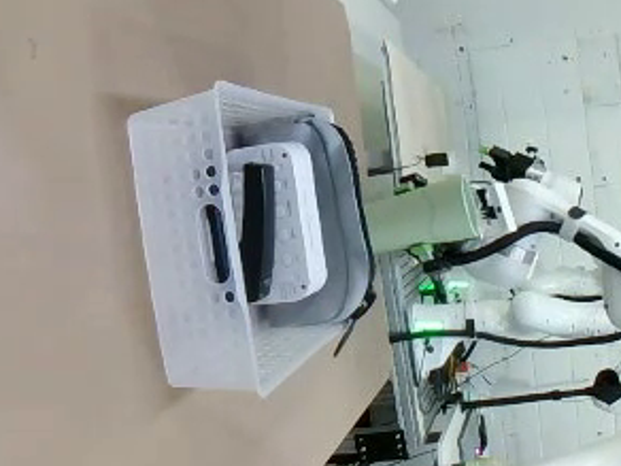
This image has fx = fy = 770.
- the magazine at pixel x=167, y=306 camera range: can't see any magazine
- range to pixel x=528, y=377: 12.2 ft
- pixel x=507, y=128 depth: 13.3 ft
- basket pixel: x=205, y=271
